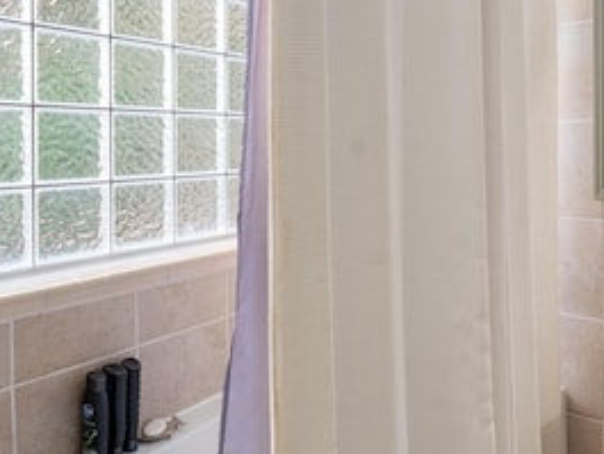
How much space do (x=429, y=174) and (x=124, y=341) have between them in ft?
3.11

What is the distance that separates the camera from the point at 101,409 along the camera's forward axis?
58.6 inches

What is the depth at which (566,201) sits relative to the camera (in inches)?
68.0

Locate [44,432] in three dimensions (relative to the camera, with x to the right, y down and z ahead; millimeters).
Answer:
(-543, 433, 1479)

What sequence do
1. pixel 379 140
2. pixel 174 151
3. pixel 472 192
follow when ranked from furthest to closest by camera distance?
pixel 174 151 → pixel 472 192 → pixel 379 140

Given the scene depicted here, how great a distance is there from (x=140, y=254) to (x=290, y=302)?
107 cm

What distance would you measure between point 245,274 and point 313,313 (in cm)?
11

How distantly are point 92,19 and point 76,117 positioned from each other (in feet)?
0.84

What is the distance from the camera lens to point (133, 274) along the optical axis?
5.18 ft

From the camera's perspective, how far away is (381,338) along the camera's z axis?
938 mm

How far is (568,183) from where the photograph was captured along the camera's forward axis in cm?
172

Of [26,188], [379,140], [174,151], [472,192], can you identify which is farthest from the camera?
[174,151]

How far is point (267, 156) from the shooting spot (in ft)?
2.49

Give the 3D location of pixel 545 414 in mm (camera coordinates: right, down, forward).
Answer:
(679, 502, 1587)

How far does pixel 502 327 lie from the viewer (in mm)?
1158

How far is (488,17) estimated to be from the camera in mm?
1115

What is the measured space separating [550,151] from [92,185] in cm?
121

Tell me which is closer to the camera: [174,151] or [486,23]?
[486,23]

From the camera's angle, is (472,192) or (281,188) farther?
(472,192)

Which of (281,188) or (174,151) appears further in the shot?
(174,151)

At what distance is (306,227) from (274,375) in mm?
180

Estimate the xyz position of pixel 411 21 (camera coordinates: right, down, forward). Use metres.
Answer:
(0.20, -0.36, 0.97)

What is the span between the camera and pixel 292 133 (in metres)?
0.73
